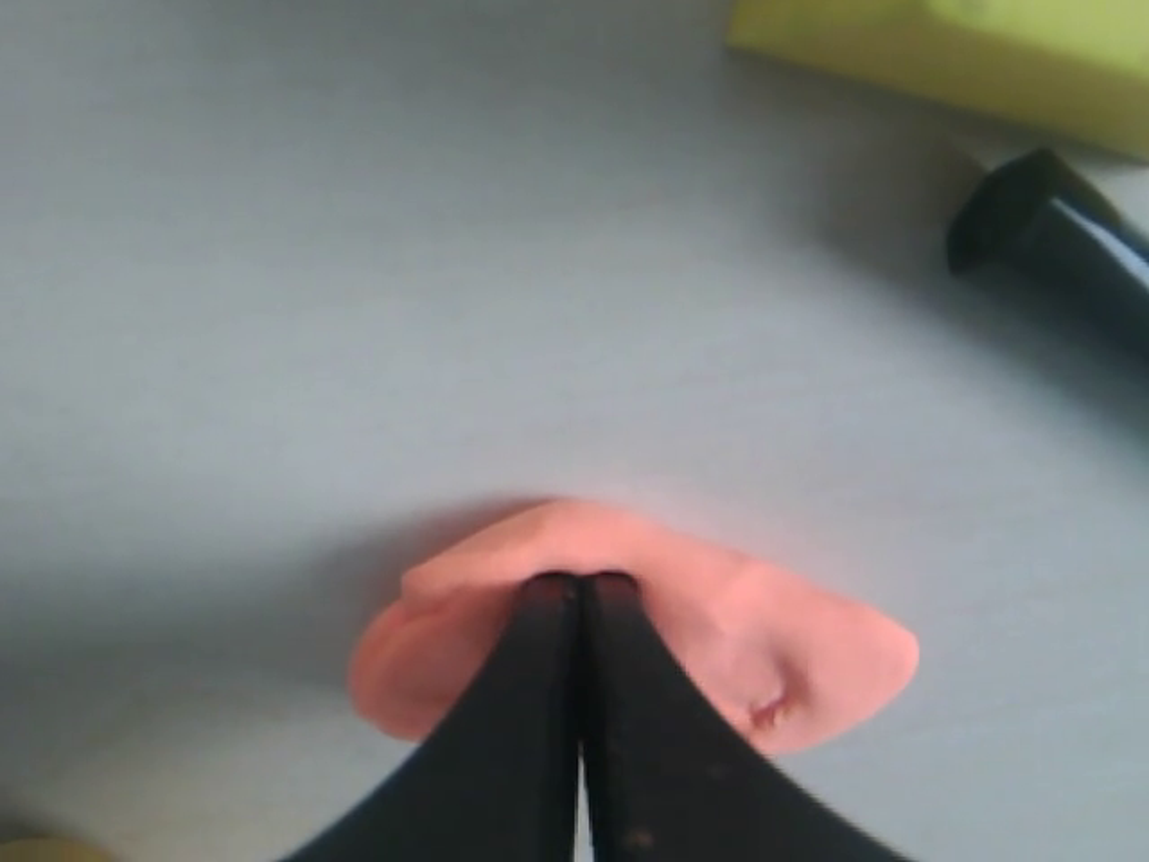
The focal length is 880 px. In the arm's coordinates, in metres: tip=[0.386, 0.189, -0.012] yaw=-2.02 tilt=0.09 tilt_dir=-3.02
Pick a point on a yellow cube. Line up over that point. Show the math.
Yellow cube: pixel (1051, 63)
Spot straight below the gripper: (581, 624)
Gap right in the picture ≈ 0.042 m
Gap up in the picture ≈ 0.075 m
Picture right, in the arm's axes = (cos(yaw), sin(yaw)) = (cos(-2.02), sin(-2.02)) = (-0.434, -0.901)
Picture up, in the arm's axes = (-sin(yaw), cos(yaw)) = (0.901, -0.434)
Move = gap right × picture right + gap up × picture up = 0.042 × (-0.434, -0.901) + 0.075 × (0.901, -0.434) = (0.049, -0.070) m
Target = tip + move = (0.386, 0.189) + (0.049, -0.070) = (0.435, 0.119) m
Distance to move = √(0.049² + (-0.070)²) = 0.085 m
Lined up before the move (within 0.02 m)? 0.085 ≥ 0.02, so no
